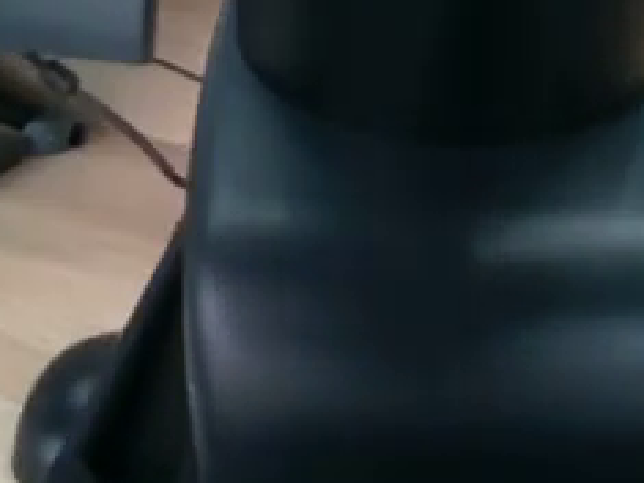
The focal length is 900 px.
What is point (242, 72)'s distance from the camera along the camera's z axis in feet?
0.223

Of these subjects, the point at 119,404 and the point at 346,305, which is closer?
the point at 346,305

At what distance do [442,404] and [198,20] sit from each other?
1.749 feet

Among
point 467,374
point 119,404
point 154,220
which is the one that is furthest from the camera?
point 154,220

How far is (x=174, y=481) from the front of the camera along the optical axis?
0.081 meters

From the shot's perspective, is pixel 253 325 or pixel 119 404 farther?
pixel 119 404

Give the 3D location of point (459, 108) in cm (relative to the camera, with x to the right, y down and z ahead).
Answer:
(0.9, -0.9, 5.9)

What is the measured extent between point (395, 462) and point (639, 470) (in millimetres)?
16

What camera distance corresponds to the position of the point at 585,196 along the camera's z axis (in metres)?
0.058

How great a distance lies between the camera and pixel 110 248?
1.594ft

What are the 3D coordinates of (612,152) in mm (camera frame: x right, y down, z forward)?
(19, -6, 60)

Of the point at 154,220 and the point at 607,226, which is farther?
the point at 154,220

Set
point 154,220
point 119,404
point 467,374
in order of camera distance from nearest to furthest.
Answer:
point 467,374
point 119,404
point 154,220

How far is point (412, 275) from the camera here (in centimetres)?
5.6

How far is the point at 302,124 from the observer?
6.2 centimetres

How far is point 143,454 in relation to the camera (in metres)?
0.084

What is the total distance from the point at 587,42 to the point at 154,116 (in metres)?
0.558

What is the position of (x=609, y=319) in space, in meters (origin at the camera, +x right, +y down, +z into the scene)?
(0.018, 0.005, 0.055)

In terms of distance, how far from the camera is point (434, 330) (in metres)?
0.056

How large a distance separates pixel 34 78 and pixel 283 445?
0.602 m

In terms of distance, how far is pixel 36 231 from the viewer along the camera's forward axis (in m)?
0.499
